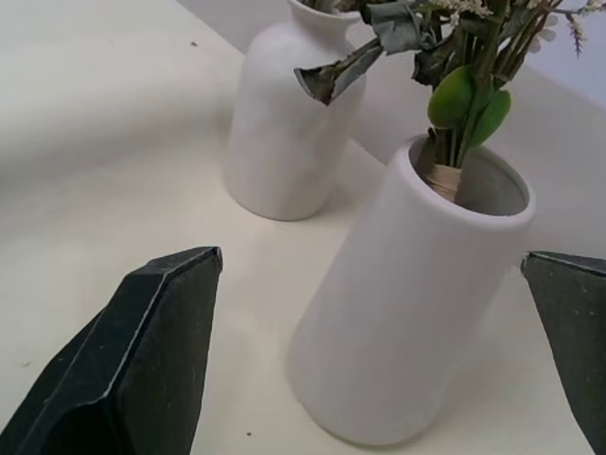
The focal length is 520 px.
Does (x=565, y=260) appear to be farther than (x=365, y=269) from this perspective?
No

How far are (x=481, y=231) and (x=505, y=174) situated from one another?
41mm

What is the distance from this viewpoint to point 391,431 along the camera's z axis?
0.809 ft

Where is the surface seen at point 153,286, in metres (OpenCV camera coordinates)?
(-0.021, 0.008, 0.075)

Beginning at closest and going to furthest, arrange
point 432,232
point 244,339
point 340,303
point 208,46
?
point 432,232 < point 340,303 < point 244,339 < point 208,46

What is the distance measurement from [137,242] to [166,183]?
0.058 metres

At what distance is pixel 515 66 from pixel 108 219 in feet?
0.809

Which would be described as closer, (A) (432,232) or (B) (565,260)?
(B) (565,260)

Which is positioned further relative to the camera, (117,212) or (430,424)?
(117,212)

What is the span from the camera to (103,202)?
0.334m

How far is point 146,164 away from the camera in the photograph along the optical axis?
368 millimetres

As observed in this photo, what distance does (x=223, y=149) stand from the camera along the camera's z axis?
402 mm

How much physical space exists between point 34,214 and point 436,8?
257 millimetres

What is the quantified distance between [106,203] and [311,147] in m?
0.134

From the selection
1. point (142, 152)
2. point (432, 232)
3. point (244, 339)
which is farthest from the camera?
point (142, 152)

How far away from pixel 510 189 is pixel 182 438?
165mm

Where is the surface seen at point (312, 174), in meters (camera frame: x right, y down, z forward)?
(0.007, -0.035, 0.338)

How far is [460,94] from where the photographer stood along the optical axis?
0.186m

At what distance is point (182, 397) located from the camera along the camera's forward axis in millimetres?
81

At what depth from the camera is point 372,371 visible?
22.5 centimetres

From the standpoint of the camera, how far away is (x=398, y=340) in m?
0.213

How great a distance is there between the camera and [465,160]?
21.1cm

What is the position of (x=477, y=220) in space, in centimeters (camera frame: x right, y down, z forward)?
(6.1, -0.2, 17.7)
